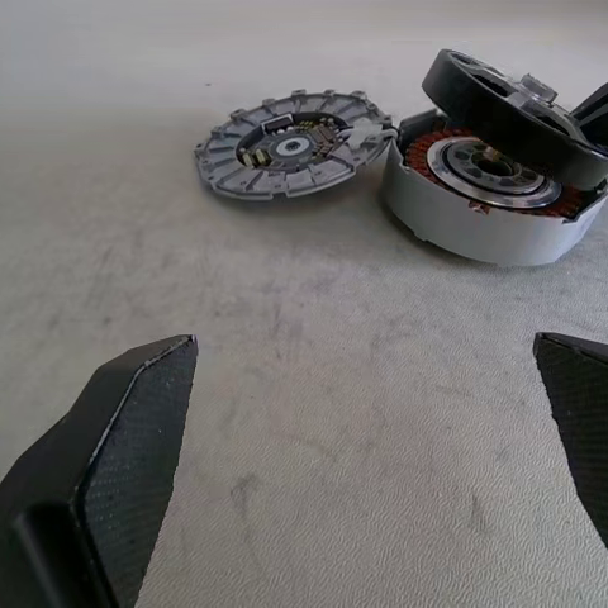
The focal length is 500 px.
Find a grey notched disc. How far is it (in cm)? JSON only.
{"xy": [291, 146], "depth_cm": 23.4}
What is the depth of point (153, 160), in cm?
23.7
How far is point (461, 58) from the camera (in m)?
0.19
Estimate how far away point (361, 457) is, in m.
0.14
